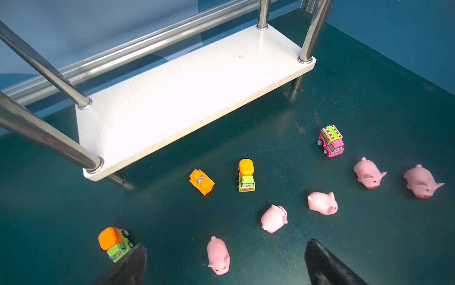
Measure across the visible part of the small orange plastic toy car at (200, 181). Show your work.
Real span ≈ 4.7 cm
Edge pixels: (191, 173), (211, 190)
Span in the image = √((211 - 191)² + (190 - 173)²) = 26 px
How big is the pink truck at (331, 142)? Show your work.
Real span ≈ 5.5 cm
Edge pixels: (322, 129), (339, 154)
Span in the image = √((339 - 322)² + (154 - 129)²) = 30 px
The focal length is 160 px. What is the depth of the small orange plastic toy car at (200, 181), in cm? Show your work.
Depth = focal length × real span / span in the image = 160 × 4.7 / 26 = 28.9 cm
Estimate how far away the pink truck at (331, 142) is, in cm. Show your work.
Depth = focal length × real span / span in the image = 160 × 5.5 / 30 = 29.3 cm
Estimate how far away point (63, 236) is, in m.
0.287
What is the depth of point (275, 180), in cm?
30.2
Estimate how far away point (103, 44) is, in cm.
38.5
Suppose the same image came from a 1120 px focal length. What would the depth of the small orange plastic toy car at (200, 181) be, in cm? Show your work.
Depth = focal length × real span / span in the image = 1120 × 4.7 / 26 = 202.5 cm
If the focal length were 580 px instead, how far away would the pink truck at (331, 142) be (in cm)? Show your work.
Depth = focal length × real span / span in the image = 580 × 5.5 / 30 = 106.3 cm
